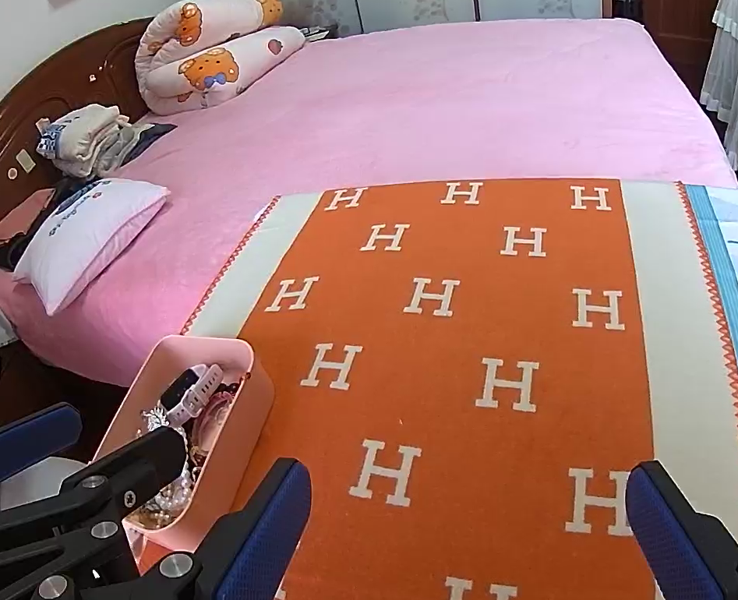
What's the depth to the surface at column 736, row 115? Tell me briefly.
About 53.7in.

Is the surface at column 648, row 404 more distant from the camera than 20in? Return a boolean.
false

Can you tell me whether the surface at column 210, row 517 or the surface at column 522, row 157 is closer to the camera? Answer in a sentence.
It's the surface at column 210, row 517.

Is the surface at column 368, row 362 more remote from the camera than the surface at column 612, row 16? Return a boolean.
false

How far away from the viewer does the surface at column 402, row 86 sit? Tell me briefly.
About 49.8in from the camera.

